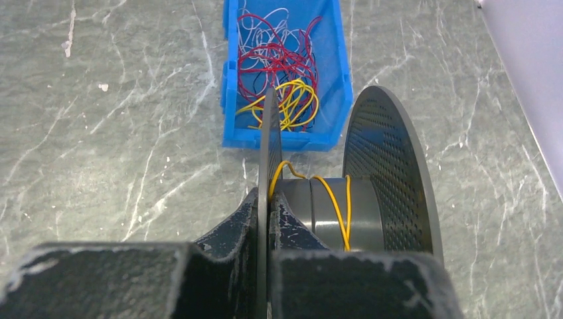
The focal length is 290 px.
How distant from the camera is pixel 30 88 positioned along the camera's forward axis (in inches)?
14.41

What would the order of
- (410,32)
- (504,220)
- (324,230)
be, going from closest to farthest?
1. (324,230)
2. (504,220)
3. (410,32)

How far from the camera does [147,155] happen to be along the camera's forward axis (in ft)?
1.24

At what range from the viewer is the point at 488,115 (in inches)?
22.33

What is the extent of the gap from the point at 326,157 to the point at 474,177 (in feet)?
0.93

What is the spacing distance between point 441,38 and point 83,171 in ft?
2.28

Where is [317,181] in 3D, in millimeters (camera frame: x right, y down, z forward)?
(23, 12, 178)

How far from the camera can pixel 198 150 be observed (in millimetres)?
396

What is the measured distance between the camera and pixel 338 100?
1.193 feet

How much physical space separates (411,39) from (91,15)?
22.48 inches

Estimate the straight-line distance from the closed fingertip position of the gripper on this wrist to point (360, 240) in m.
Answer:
0.06

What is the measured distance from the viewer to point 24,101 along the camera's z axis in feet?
1.18

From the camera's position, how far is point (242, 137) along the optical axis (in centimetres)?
35.9

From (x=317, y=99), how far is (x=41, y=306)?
1.367 ft

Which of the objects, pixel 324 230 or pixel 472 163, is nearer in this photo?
pixel 324 230

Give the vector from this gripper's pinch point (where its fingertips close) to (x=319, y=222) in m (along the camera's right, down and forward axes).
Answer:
(0.028, 0.017, 0.013)

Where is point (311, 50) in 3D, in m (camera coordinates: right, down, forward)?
(0.049, -0.178, 0.459)

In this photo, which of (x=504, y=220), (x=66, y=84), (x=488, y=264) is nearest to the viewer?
(x=66, y=84)

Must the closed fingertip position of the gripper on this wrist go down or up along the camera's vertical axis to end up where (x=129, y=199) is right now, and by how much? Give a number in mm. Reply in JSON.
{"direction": "down", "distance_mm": 29}

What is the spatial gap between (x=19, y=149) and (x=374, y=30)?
0.60m

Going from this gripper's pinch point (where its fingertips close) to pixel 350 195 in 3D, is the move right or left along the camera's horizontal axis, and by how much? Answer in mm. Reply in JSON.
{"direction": "right", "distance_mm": 48}

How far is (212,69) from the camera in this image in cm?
44.2

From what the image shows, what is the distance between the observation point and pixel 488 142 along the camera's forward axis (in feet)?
1.78

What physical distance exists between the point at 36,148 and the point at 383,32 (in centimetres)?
59.9

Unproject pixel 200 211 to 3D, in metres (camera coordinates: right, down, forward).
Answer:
(-0.104, 0.065, 0.371)

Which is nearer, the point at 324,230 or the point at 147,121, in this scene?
the point at 324,230

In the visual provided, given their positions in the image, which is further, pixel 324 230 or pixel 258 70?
pixel 258 70
